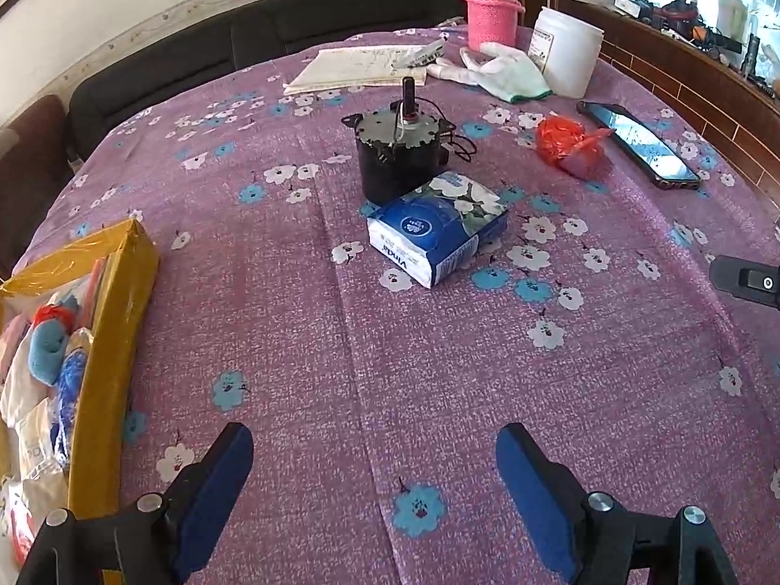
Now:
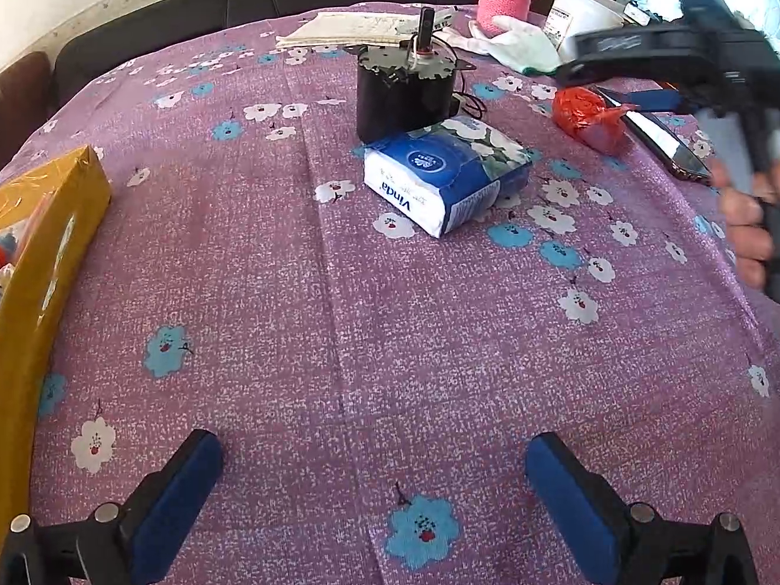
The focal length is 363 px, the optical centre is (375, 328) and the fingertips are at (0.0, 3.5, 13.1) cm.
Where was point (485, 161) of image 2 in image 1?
[464, 219]
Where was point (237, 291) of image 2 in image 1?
[279, 342]
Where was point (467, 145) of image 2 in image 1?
[450, 204]
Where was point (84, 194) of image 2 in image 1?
[138, 262]
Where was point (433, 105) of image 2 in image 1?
[423, 163]
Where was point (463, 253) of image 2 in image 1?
[451, 299]
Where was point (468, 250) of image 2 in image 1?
[454, 296]
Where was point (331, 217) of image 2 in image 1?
[346, 277]
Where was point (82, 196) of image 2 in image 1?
[137, 264]
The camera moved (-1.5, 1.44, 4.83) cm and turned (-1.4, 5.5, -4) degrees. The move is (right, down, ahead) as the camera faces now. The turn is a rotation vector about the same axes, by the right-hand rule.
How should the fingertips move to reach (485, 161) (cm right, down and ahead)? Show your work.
Match in image 1: (464, 219)
Lens distortion: too large to triangulate
Estimated depth: about 15.4 cm
Right of the camera: about 5.2 cm
Down from the camera: about -7.9 cm
Offset = (right, down, depth) - fingertips = (5.2, -7.9, 15.4) - (0.0, 3.5, 13.1) = (5.2, -11.4, 2.3) cm
Between the fingers? no
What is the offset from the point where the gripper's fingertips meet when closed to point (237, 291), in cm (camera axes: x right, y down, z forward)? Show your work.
Match in image 1: (279, 342)
Lens distortion: too large to triangulate
Estimated depth: about 14.5 cm
Right of the camera: about -5.8 cm
Down from the camera: about -1.6 cm
Offset = (right, down, depth) - fingertips = (-5.8, -1.6, 14.5) - (0.0, 3.5, 13.1) = (-5.8, -5.1, 1.4) cm
Between the fingers? no
